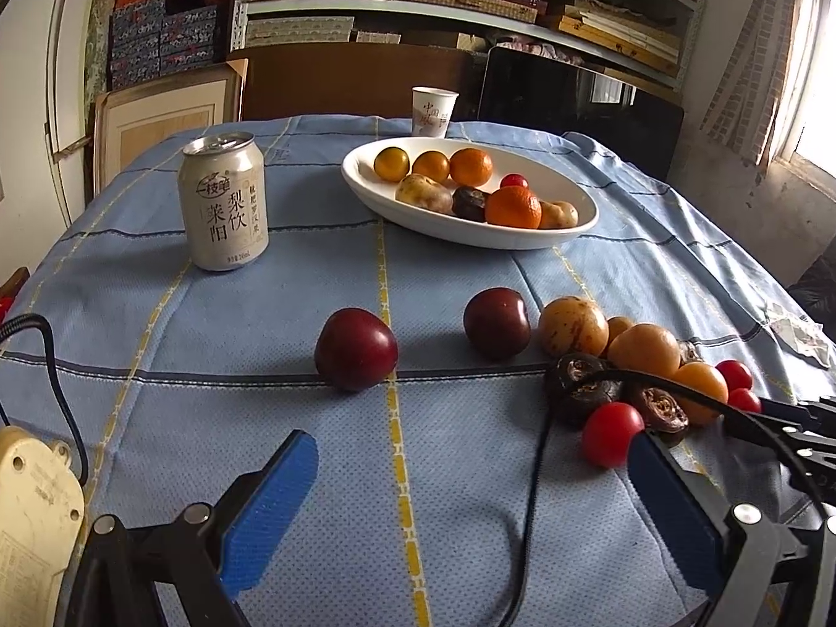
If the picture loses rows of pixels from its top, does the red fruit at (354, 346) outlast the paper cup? yes
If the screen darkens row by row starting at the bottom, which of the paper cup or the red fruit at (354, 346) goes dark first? the red fruit
